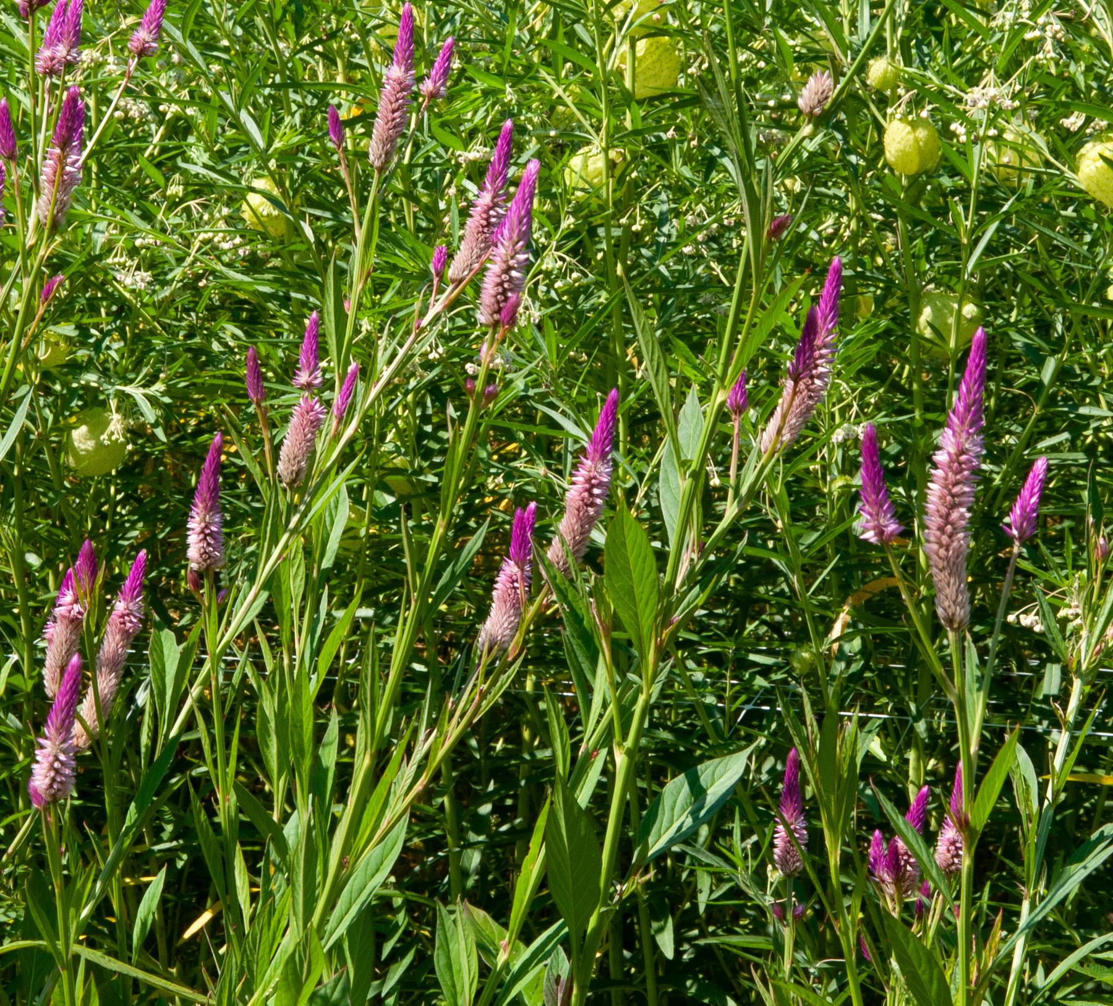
The overall length of the broad green leaf at pixel [632, 580] works out to 0.068 m.
The camera depth at the magenta flower spike at pixel [955, 494] is 0.798 m.
To grasp the yellow-green inflated seed pod at pixel [96, 442], the gripper must open about 0.051 m.
Of the yellow-green inflated seed pod at pixel [96, 442] and the broad green leaf at pixel [632, 580], the more distant from the viewpoint is the yellow-green inflated seed pod.
The Euclidean distance from the yellow-green inflated seed pod at pixel [96, 442] to the magenta flower spike at pixel [955, 494] measures 1.008 m.
